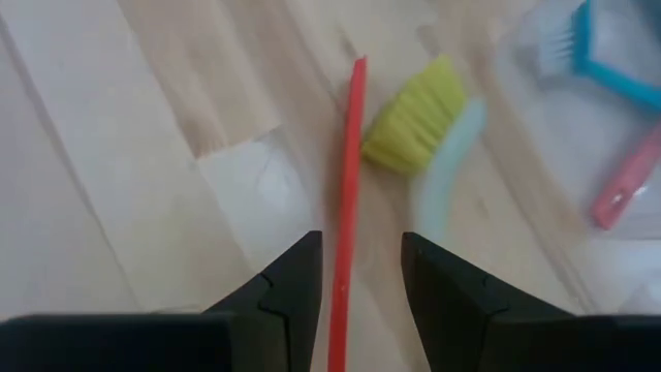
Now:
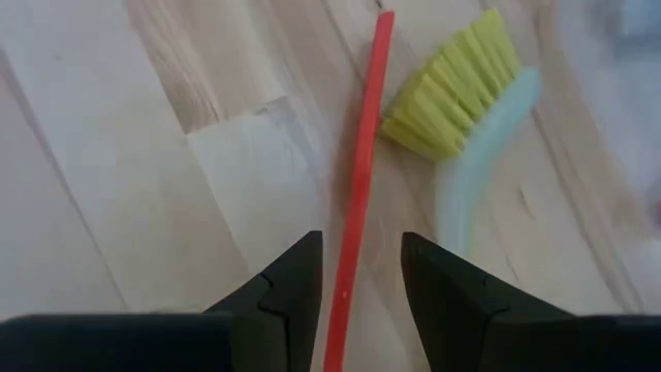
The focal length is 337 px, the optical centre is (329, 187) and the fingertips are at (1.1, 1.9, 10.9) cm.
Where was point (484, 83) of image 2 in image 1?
[443, 112]
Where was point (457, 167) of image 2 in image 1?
[426, 178]
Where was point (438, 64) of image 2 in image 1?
[405, 97]
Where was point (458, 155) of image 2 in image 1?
[426, 169]
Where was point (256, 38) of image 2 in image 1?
[253, 80]
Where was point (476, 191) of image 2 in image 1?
[444, 199]
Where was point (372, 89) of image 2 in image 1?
[353, 118]
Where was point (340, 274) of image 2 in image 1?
[337, 275]
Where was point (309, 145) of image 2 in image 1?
[301, 165]
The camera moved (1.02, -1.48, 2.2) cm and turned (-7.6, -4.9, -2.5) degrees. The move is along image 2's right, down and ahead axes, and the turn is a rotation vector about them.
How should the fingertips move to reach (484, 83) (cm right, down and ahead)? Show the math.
Match in image 1: (443, 112)
Lens distortion: small
With the camera's turn undone = (443, 112) rotated by (7.6, 4.9, 2.5) degrees = (486, 66)
Parallax in y = 66 - 83 = -17 px
Pixels from centre = 66 - 187 = -121 px
Depth = (focal length · move down - pixels from centre · move ahead) / parallax = (337 · (-1.48) - (-121) · 2.2) / (-17) = (-498.76 - (-266.2)) / (-17) = -232.56 / (-17) = 13.7 cm
Right of the camera = (x - centre x) · depth / focal length = (484 - 329) · 13.7 / 337 = 6.3 cm
Down from the camera = (y - centre y) · depth / focal length = (83 - 187) · 13.7 / 337 = -4.2 cm
Offset = (right, down, depth) - fingertips = (6.3, -4.2, 13.7) - (1.1, 1.9, 10.9) = (5.2, -6.1, 2.8) cm
If I closed now, would that point be between the fingertips? no
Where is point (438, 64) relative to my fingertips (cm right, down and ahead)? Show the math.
Match in image 1: (405, 97)
Lens distortion: small
With the camera's turn undone = (405, 97) rotated by (7.6, 4.9, 2.5) degrees = (445, 48)
Parallax in y = 48 - 64 = -16 px
Pixels from centre = 48 - 187 = -139 px
Depth = (focal length · move down - pixels from centre · move ahead) / parallax = (337 · (-1.48) - (-139) · 2.2) / (-16) = (-498.76 - (-305.8)) / (-16) = -192.96 / (-16) = 12.1 cm
Right of the camera = (x - centre x) · depth / focal length = (438 - 329) · 12.1 / 337 = 3.9 cm
Down from the camera = (y - centre y) · depth / focal length = (64 - 187) · 12.1 / 337 = -4.4 cm
Offset = (right, down, depth) - fingertips = (3.9, -4.4, 12.1) - (1.1, 1.9, 10.9) = (2.8, -6.3, 1.2) cm
If I closed now, would that point be between the fingertips? no
